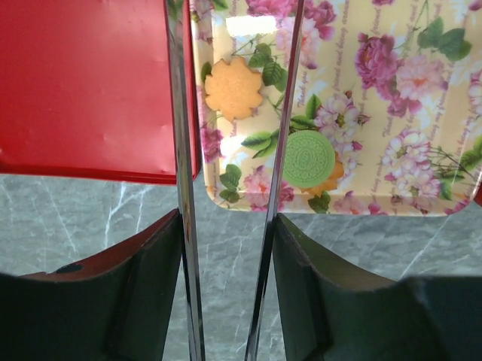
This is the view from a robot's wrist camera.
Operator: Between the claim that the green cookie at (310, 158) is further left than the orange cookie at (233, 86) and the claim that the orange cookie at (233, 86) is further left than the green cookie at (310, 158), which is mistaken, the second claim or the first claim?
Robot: the first claim
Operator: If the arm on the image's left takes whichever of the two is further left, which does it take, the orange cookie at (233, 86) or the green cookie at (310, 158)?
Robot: the orange cookie
